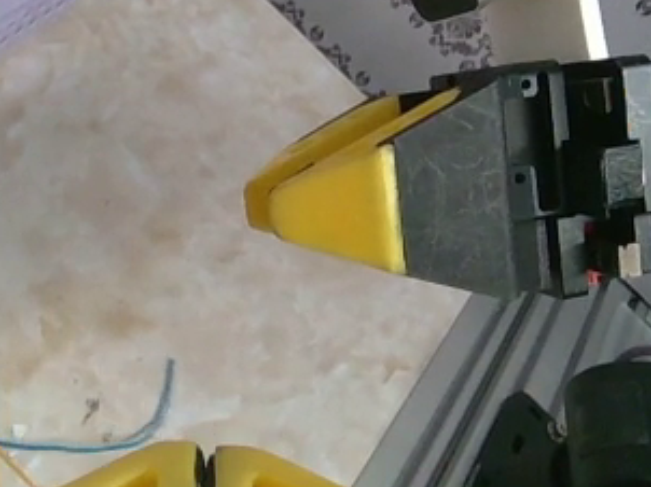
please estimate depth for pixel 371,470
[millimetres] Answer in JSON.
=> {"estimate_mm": 496}
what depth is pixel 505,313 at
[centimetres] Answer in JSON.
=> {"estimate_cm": 65.1}
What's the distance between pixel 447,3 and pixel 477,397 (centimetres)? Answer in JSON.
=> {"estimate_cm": 36.2}
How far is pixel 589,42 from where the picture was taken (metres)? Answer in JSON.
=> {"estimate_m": 0.267}
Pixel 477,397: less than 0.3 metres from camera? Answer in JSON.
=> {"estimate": false}
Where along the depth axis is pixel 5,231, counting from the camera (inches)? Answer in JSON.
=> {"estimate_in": 17.0}
